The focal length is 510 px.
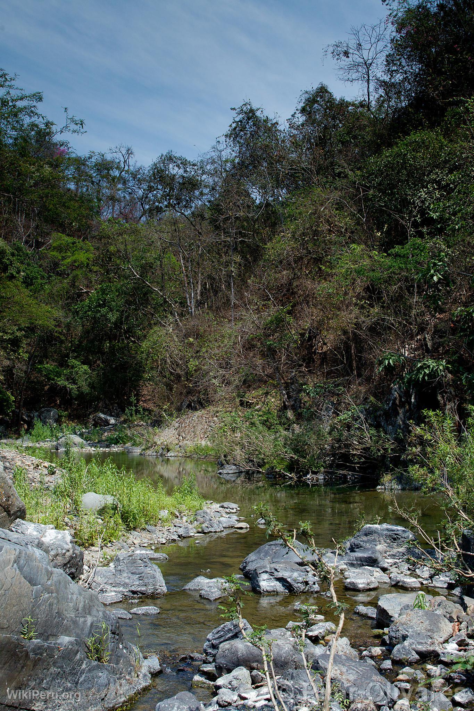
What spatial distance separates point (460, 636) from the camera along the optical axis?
4.18 metres

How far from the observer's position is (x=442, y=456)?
6730 mm

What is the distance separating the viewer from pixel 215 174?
82.6 ft

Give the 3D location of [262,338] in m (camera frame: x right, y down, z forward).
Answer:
(0.86, -0.59, 17.31)

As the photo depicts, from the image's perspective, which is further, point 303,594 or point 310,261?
point 310,261

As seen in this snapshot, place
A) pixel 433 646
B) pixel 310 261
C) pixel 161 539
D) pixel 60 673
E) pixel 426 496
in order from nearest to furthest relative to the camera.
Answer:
1. pixel 60 673
2. pixel 433 646
3. pixel 161 539
4. pixel 426 496
5. pixel 310 261

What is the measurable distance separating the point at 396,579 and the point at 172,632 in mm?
2826

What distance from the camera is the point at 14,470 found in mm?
8672

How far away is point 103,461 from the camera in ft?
52.6

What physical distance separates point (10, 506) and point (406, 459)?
355 inches

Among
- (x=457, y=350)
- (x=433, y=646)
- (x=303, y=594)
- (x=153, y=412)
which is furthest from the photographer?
(x=153, y=412)

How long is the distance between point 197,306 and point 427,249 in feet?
47.8

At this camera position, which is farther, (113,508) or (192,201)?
(192,201)

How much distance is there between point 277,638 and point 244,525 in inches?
188

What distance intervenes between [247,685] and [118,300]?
23.6 metres

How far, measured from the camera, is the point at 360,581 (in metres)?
5.87

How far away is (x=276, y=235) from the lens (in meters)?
21.1

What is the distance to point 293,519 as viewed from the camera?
8852mm

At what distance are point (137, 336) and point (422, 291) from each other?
54.8 feet

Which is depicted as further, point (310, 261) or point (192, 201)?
point (192, 201)

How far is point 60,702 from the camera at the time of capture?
10.2 ft

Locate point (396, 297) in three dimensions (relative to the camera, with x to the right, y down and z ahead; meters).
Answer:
(4.31, -1.57, 13.68)

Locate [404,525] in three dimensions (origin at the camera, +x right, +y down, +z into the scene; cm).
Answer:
(278, 282, 841)
